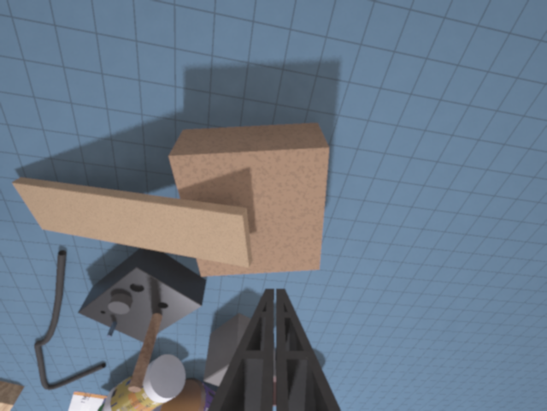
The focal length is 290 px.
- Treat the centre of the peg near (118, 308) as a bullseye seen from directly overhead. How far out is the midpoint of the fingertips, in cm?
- 18.6 cm.
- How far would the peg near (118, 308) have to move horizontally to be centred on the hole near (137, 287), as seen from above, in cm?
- 2.4 cm.
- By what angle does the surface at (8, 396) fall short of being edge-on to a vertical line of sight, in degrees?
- 0°.
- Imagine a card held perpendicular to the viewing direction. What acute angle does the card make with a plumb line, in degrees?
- 54°.
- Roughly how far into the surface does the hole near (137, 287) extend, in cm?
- 0.5 cm.
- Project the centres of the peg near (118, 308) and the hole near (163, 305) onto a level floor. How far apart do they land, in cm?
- 3.7 cm.
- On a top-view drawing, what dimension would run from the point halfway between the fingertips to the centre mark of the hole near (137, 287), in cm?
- 16.2 cm.
